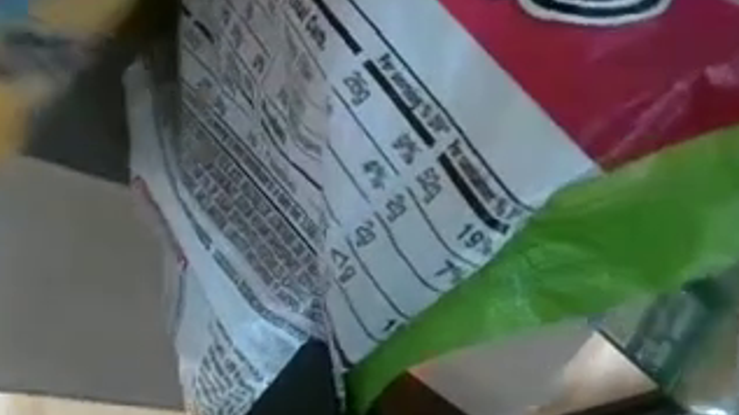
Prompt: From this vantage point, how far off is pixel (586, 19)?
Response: About 8.9cm from the camera.

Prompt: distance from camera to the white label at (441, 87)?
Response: Somewhere near 9.2cm.

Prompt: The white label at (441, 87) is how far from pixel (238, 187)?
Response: It's about 3.8cm.

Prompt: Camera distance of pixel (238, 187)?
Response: 11.5cm, roughly.

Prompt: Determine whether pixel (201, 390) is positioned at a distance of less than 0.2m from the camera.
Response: Yes

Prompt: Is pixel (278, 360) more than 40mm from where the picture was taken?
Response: Yes

